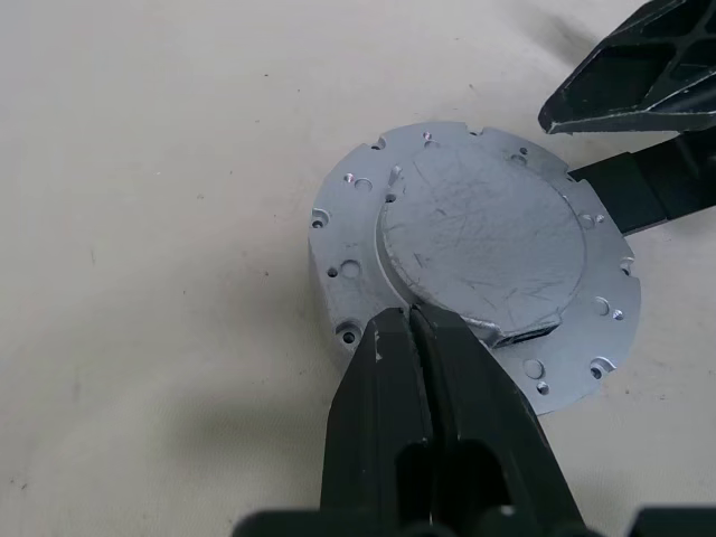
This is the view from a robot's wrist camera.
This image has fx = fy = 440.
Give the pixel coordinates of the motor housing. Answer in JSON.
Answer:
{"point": [476, 263]}
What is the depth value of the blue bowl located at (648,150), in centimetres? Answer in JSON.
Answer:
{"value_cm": null}
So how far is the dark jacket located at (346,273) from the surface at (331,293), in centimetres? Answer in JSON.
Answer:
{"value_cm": null}
